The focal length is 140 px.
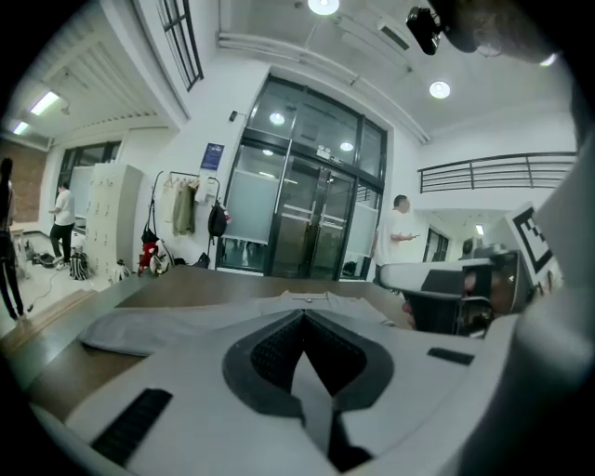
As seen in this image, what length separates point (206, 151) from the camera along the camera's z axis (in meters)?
1.774

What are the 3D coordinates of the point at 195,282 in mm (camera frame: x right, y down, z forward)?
(-405, 164, 461)

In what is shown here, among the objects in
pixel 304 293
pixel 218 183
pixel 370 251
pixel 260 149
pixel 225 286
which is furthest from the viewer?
pixel 370 251

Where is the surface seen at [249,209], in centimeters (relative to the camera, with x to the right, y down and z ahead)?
(-92.0, -55.3, 244.8)

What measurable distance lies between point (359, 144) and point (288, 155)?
1909mm

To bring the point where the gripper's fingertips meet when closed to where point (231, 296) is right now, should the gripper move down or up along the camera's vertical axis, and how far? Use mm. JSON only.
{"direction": "down", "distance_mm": 144}

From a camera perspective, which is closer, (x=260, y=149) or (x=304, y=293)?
(x=304, y=293)

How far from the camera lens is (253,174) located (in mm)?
2378

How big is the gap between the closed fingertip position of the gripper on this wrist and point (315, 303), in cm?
45.6

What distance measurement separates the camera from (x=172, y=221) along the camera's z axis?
1.391 meters

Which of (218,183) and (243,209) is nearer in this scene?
(218,183)

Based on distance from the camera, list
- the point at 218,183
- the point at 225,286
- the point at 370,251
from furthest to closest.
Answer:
1. the point at 370,251
2. the point at 218,183
3. the point at 225,286

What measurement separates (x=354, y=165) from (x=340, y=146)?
565mm

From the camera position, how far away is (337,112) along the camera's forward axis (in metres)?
2.735

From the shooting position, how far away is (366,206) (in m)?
3.208

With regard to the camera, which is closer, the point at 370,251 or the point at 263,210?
the point at 263,210

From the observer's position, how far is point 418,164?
3.260m

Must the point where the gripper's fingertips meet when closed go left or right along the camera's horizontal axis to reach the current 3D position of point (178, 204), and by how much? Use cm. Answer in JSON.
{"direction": "left", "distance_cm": 152.5}

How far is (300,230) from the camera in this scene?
2758mm

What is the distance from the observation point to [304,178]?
2642mm

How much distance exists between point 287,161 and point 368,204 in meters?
2.191

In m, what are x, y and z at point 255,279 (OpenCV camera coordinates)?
(-0.213, 0.187, 0.636)

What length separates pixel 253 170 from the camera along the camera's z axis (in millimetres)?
2370

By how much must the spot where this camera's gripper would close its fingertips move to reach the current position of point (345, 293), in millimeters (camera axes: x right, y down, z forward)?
(222, 219, 565)

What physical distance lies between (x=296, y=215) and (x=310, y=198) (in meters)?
0.457

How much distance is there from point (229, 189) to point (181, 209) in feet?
3.320

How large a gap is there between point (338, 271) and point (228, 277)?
281.3 centimetres
